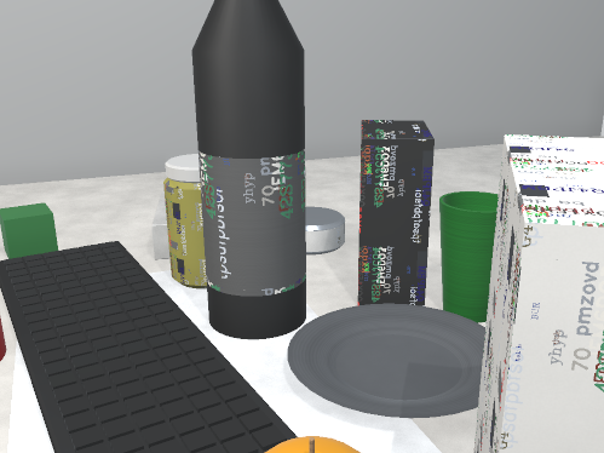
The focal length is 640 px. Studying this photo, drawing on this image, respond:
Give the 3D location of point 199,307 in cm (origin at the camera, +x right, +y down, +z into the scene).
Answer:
(-9.6, 7.6, 60.1)

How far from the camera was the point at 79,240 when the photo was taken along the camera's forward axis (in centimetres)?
79.0

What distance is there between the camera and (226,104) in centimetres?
48.0

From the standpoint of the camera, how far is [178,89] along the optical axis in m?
1.10

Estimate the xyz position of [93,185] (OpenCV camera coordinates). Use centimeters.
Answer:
(-33.4, -6.5, 104.0)

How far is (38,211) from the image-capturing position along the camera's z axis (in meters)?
0.73

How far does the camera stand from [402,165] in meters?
0.56

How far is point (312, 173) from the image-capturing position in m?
1.11

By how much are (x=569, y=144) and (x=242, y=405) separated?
0.26 metres

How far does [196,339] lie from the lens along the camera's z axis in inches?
19.89

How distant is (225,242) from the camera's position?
0.52 m

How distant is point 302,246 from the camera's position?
54.2 cm

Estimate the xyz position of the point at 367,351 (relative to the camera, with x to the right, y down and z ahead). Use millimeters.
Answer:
(52, 101, 508)
